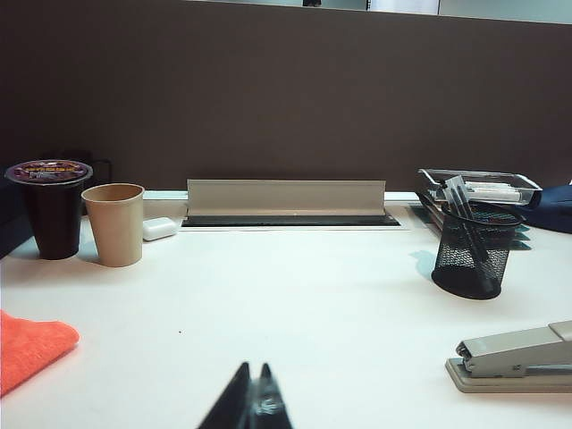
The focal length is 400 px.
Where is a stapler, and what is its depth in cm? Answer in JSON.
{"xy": [518, 356], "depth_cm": 34.6}
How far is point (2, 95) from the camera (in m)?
0.673
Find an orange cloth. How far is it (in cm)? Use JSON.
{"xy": [28, 349], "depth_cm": 35.4}
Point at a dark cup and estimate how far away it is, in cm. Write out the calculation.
Position in the image: (51, 207)
Edge pixels: (48, 160), (48, 259)
Apparent size = 259 − 160 = 99 px
True size ≈ 13.2 cm
Depth = focal length × true size / apparent size = 400 × 13.2 / 99 = 53.3 cm
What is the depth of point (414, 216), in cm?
75.0
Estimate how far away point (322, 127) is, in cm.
75.5
